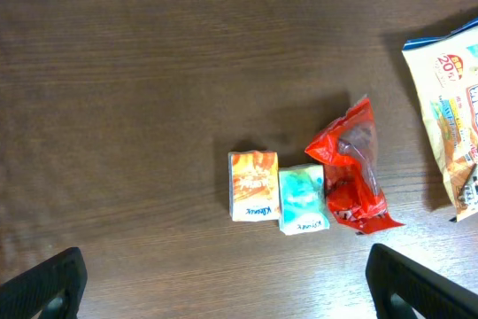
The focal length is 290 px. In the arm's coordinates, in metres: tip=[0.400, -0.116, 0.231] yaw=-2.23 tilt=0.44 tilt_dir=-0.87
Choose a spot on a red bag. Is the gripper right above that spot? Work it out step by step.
Red bag: pixel (343, 147)
Where the gripper would land: (207, 184)
Error right in the picture ≈ 0.141 m
Error up in the picture ≈ 0.046 m
Picture right, in the arm's axes = (cos(yaw), sin(yaw)) = (cos(-2.23), sin(-2.23)) = (-0.612, -0.790)
Picture up, in the arm's axes = (-sin(yaw), cos(yaw)) = (0.790, -0.612)
Move = error right · picture right + error up · picture up = 0.141 · (-0.612, -0.790) + 0.046 · (0.790, -0.612) = (-0.050, -0.140) m
New position = tip + move = (0.400, -0.116) + (-0.050, -0.140) = (0.350, -0.256) m
Length of the move = √((-0.050)² + (-0.140)²) = 0.149 m
Lined up (within 0.02 m)? 0.149 ≥ 0.02, so no
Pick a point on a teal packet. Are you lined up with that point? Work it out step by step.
Teal packet: pixel (301, 178)
Where the gripper would land: (207, 184)
Error right in the picture ≈ 0.102 m
Error up in the picture ≈ 0.011 m
Picture right, in the arm's axes = (cos(yaw), sin(yaw)) = (cos(-2.23), sin(-2.23)) = (-0.612, -0.790)
Picture up, in the arm's axes = (-sin(yaw), cos(yaw)) = (0.790, -0.612)
Move = error right · picture right + error up · picture up = 0.102 · (-0.612, -0.790) + 0.011 · (0.790, -0.612) = (-0.054, -0.087) m
New position = tip + move = (0.400, -0.116) + (-0.054, -0.087) = (0.346, -0.203) m
Length of the move = √((-0.054)² + (-0.087)²) = 0.102 m
Lined up (within 0.02 m)? 0.102 ≥ 0.02, so no
